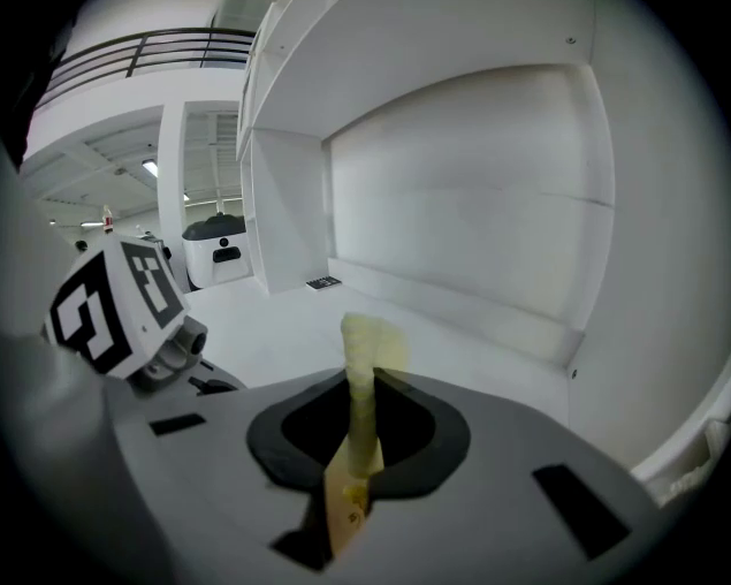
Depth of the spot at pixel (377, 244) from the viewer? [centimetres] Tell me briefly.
Looks like 46.6 cm.
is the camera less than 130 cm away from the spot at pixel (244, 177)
yes
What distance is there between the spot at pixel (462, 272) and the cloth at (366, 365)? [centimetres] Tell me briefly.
Looks like 30.0 cm.
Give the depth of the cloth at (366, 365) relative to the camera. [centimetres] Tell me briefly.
Estimated at 9.3 cm.
